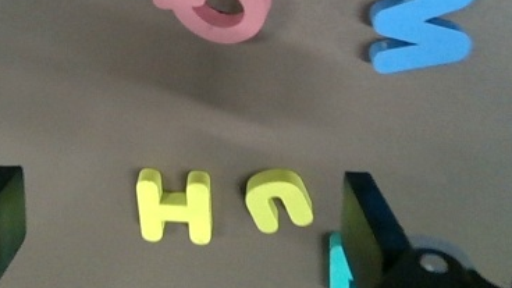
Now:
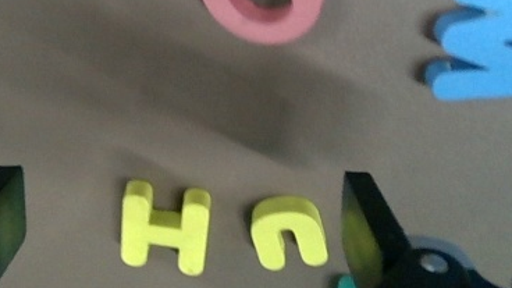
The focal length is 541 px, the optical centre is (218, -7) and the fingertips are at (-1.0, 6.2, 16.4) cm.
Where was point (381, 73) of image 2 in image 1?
[331, 55]
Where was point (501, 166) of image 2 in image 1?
[447, 123]
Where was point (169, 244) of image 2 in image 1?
[179, 219]
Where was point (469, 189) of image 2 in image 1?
[424, 147]
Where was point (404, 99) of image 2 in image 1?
[353, 75]
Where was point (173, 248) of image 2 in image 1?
[183, 222]
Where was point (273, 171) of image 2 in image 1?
[257, 147]
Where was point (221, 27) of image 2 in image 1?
[192, 33]
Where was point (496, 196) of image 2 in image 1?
[447, 150]
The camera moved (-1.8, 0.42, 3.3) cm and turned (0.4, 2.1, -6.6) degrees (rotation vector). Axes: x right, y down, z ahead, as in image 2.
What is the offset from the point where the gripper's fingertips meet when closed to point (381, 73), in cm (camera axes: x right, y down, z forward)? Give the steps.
In image 1: (331, 55)
Lens distortion: small
Corrected for the turn = (331, 55) rotated by (-0.4, -2.1, 6.6) degrees = (303, 70)
Parallax in x = 303 − 381 = -78 px
Pixels from centre = 303 − 218 = 85 px
Depth = (focal length × move right − pixels from centre × move ahead) / parallax = (541 × (-1.8) − 85 × 3.3) / (-78) = (-973.8 − 280.5) / (-78) = -1254.3 / (-78) = 16.1 cm
Right of the camera = (x − centre x) × depth / focal length = (381 − 218) × 16.1 / 541 = 4.9 cm
Down from the camera = (y − centre y) × depth / focal length = (73 − (-7)) × 16.1 / 541 = 2.4 cm
Offset = (right, down, depth) − fingertips = (4.9, 2.4, 16.1) − (-1.0, 6.2, 16.4) = (5.9, -3.8, -0.3) cm
Between the fingers? no
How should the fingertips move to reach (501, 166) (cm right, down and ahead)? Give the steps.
In image 1: (447, 123)
Lens distortion: small
Corrected for the turn = (447, 123) rotated by (-0.4, -2.1, 6.6) degrees = (408, 149)
Parallax in x = 408 − 501 = -93 px
Pixels from centre = 408 − 218 = 190 px
Depth = (focal length × move right − pixels from centre × move ahead) / parallax = (541 × (-1.8) − 190 × 3.3) / (-93) = (-973.8 − 627) / (-93) = -1600.8 / (-93) = 17.2 cm
Right of the camera = (x − centre x) × depth / focal length = (501 − 218) × 17.2 / 541 = 9.0 cm
Down from the camera = (y − centre y) × depth / focal length = (166 − (-7)) × 17.2 / 541 = 5.5 cm
Offset = (right, down, depth) − fingertips = (9.0, 5.5, 17.2) − (-1.0, 6.2, 16.4) = (10.0, -0.7, 0.8) cm
Between the fingers? no
